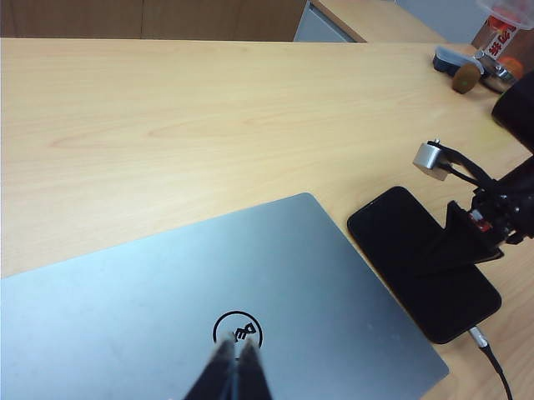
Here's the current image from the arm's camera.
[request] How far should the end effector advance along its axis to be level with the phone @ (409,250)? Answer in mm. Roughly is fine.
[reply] 277 millimeters
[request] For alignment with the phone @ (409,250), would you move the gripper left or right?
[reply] Right
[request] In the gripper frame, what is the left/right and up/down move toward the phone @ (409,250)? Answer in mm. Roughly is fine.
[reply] 156 millimeters right, 171 millimeters down
